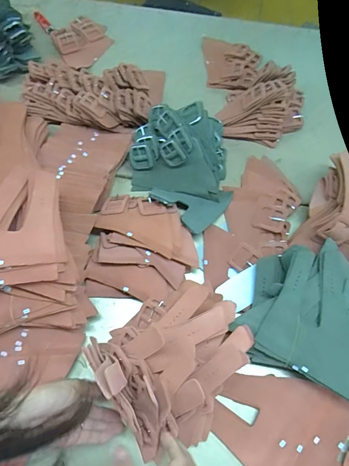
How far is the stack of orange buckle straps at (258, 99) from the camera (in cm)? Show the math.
Opposite edges: (248, 45), (248, 141)
Real span ≈ 20.8 cm
Span in pixels = 141 - 45 = 96 px
Focal length ≈ 320 px
Depth = focal length · real span / span in pixels = 320 · 20.8 / 96 = 69.3 cm
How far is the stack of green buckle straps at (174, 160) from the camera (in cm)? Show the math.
Opposite edges: (195, 101), (194, 234)
Real span ≈ 24.6 cm
Span in pixels = √((195 - 194)² + (234 - 101)²) = 133 px
Depth = focal length · real span / span in pixels = 320 · 24.6 / 133 = 59.2 cm
